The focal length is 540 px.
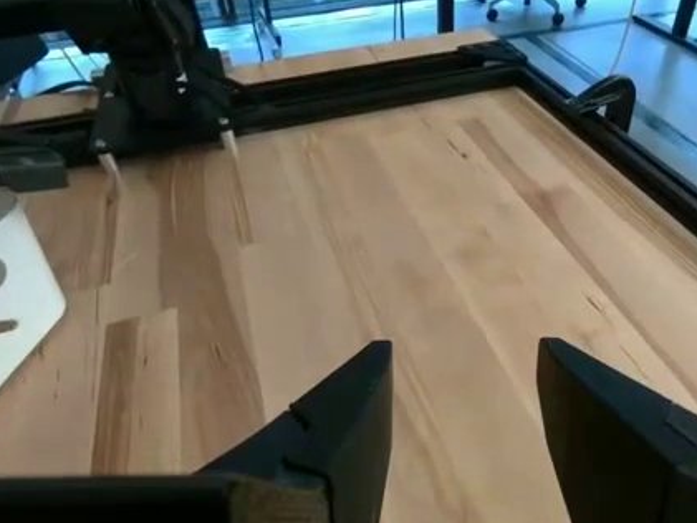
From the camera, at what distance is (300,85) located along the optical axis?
58.6 cm

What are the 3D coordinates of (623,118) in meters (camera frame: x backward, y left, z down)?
(-0.502, -0.272, -0.142)

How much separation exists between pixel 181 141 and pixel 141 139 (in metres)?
0.033

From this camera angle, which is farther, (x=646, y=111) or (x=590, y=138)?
(x=646, y=111)

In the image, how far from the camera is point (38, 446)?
301 mm

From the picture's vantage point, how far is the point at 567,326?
0.318 meters

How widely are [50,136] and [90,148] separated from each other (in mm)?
65

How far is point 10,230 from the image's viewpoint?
1.035 feet

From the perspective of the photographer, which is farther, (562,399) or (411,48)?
(411,48)

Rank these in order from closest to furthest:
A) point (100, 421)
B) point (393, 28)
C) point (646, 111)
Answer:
1. point (100, 421)
2. point (646, 111)
3. point (393, 28)

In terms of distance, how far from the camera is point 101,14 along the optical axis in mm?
447

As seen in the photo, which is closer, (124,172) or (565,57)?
(124,172)

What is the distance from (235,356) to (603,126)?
0.378 m

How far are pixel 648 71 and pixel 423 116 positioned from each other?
2.656m

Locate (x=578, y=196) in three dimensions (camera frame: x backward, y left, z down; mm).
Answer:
(-417, -187, -53)

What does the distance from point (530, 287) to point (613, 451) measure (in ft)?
0.955

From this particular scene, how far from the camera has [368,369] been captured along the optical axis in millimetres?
88

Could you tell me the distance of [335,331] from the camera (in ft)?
1.108

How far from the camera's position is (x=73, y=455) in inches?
11.58

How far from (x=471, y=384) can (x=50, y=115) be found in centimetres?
52.6

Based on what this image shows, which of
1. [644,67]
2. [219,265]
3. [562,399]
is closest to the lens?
[562,399]

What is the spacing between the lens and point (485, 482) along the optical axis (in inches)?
9.94

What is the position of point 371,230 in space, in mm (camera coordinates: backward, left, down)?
(-411, -19, -23)
